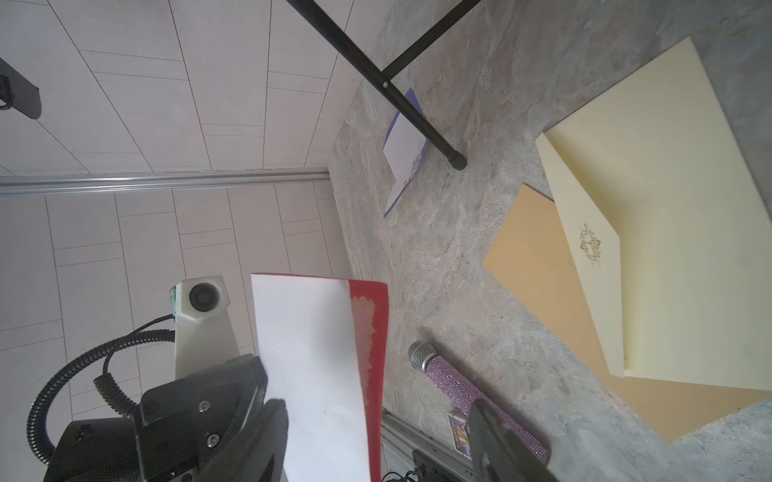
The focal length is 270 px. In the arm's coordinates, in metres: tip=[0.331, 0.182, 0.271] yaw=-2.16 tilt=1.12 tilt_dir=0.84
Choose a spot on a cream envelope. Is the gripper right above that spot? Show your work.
Cream envelope: at (666, 218)
Where the gripper would land: (686, 278)
Gap right in the picture ~ -0.021 m
Gap up in the picture ~ 0.038 m
Picture right, in the arm's axes = (cos(yaw), sin(yaw)) = (cos(-2.16), sin(-2.16)) = (-0.556, -0.831)
Picture up, in the arm's axes = (-sin(yaw), cos(yaw)) = (0.831, -0.556)
Move = gap right * picture right + gap up * picture up = -0.021 * (-0.556, -0.831) + 0.038 * (0.831, -0.556) = (0.043, -0.004) m
New position = tip + move = (0.331, 0.182) + (0.043, -0.004) = (0.374, 0.178) m
Length of the move = sqrt(0.043**2 + (-0.004)**2) = 0.043 m
Lined up (within 0.02 m)? 0.043 >= 0.02, so no
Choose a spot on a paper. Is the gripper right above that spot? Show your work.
Paper: at (529, 260)
Where the gripper would land: (686, 278)
Gap right in the picture ~ -0.119 m
Gap up in the picture ~ -0.027 m (as if seen from straight overhead; perspective puts the point's pixel above the landing spot)
Picture right, in the arm's axes = (cos(yaw), sin(yaw)) = (cos(-2.16), sin(-2.16)) = (-0.556, -0.831)
Picture up, in the arm's axes = (-sin(yaw), cos(yaw)) = (0.831, -0.556)
Move = gap right * picture right + gap up * picture up = -0.119 * (-0.556, -0.831) + (-0.027) * (0.831, -0.556) = (0.044, 0.114) m
New position = tip + move = (0.331, 0.182) + (0.044, 0.114) = (0.375, 0.296) m
Length of the move = sqrt(0.044**2 + 0.114**2) = 0.122 m
Lined up (within 0.02 m)? 0.122 >= 0.02, so no
